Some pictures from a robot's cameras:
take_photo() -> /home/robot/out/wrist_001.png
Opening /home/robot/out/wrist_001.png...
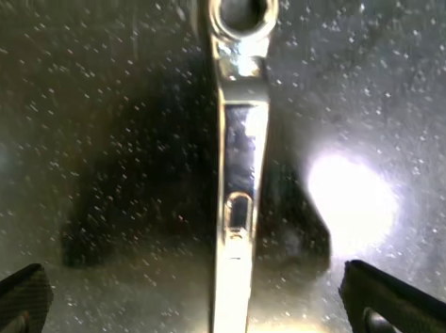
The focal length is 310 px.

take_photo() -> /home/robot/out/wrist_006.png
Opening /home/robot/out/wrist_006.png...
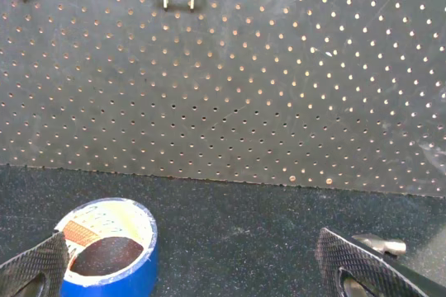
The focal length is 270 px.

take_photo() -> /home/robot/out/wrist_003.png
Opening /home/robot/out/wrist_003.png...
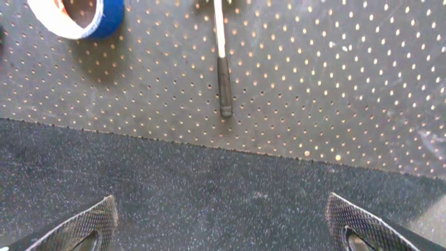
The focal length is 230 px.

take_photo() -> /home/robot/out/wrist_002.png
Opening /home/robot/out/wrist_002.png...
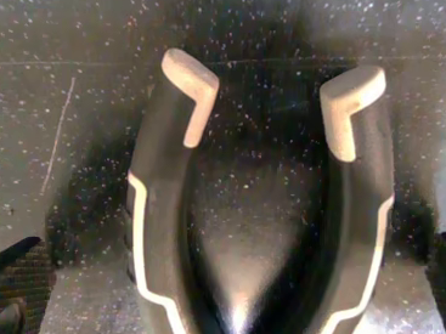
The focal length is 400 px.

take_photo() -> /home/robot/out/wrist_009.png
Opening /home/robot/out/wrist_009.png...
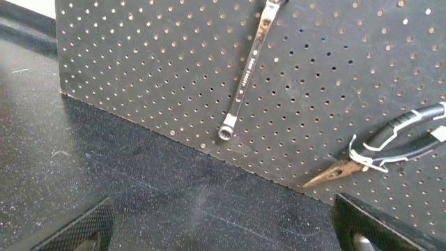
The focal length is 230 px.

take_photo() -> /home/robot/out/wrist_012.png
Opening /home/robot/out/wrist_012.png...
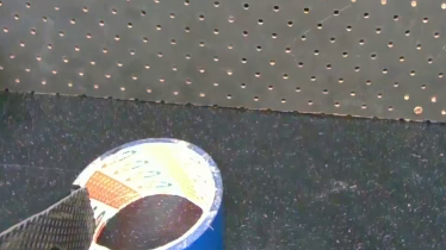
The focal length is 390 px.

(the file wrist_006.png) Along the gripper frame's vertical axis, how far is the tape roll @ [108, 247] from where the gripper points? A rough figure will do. 0.14 m down
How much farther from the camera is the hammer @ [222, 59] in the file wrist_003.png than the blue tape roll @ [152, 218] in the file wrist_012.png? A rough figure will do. 0.04 m
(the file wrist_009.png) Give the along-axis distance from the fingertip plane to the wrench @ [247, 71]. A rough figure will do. 0.20 m
